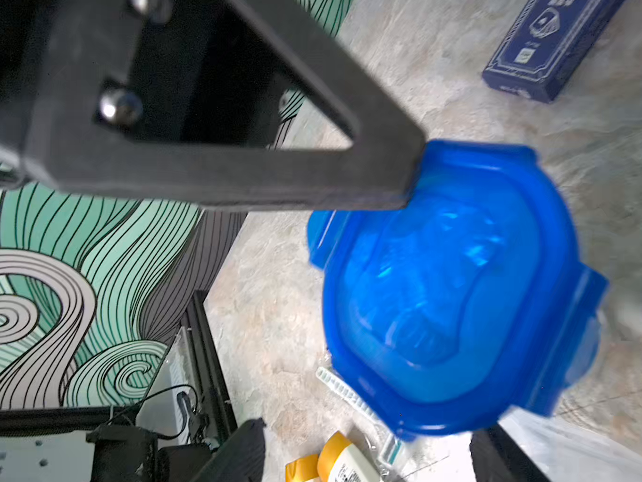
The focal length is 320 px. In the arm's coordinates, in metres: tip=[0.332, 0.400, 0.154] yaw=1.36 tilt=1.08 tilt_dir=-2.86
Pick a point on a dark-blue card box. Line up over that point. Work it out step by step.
Dark-blue card box: at (562, 28)
Going straight down, the gripper lands at: (519, 423)
Offset right in the picture: about 0.082 m
Offset up in the picture: about 0.239 m
Picture right, in the arm's axes = (cos(yaw), sin(yaw)) = (cos(1.36), sin(1.36)) = (0.209, 0.978)
Picture up, in the arm's axes = (-sin(yaw), cos(yaw)) = (-0.978, 0.209)
Move = offset right * picture right + offset up * picture up = 0.082 * (0.209, 0.978) + 0.239 * (-0.978, 0.209) = (-0.217, 0.130) m
Target = tip + move = (0.332, 0.400) + (-0.217, 0.130) = (0.115, 0.530) m
Length of the move = sqrt((-0.217)^2 + 0.130^2) = 0.253 m
Lined up before moving (within 0.02 m)? 0.253 >= 0.02, so no
